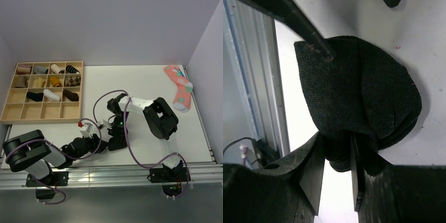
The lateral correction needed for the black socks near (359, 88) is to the right.
